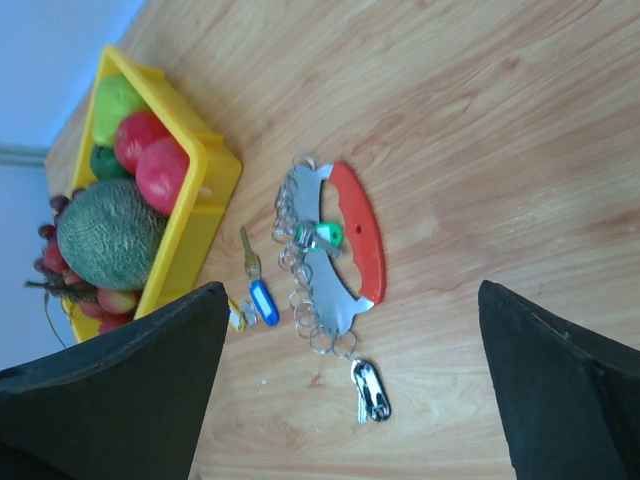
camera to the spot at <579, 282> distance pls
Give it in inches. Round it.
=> 9 in
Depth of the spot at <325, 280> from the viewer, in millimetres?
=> 366 mm
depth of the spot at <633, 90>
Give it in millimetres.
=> 210 mm
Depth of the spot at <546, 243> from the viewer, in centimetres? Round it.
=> 24 cm
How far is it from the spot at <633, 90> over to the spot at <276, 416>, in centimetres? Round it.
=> 39 cm
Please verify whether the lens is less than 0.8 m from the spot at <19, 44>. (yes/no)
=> yes
